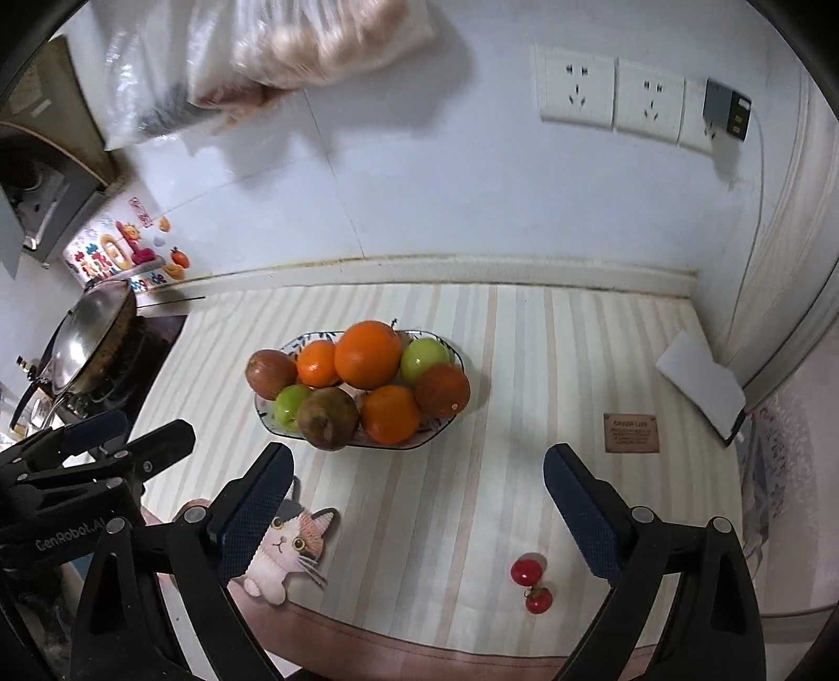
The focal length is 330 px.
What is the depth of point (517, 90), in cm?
24.4
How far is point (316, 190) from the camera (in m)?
0.400
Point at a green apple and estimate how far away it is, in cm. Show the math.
Location: (423, 353)
Endpoints: (401, 370), (442, 344)
Apparent span = √((442 - 401)² + (370 - 344)²) = 49 px
True span ≈ 5.3 cm
Distance = focal length × true span / apparent span = 330 × 5.3 / 49 = 35.7 cm
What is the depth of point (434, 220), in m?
0.418
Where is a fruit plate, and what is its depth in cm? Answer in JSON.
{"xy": [432, 426], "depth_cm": 34.2}
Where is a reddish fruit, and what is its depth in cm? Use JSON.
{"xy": [525, 571], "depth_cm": 23.6}
